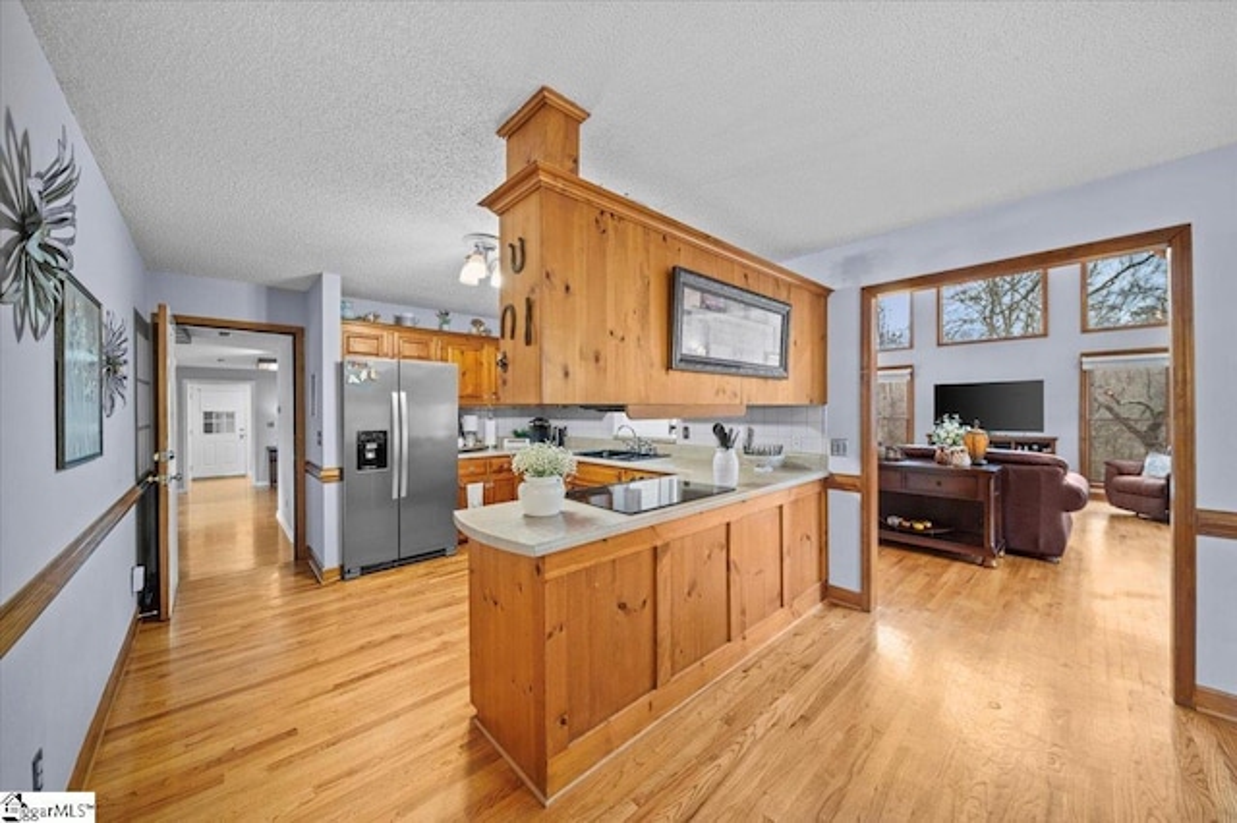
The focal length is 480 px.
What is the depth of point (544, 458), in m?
2.055
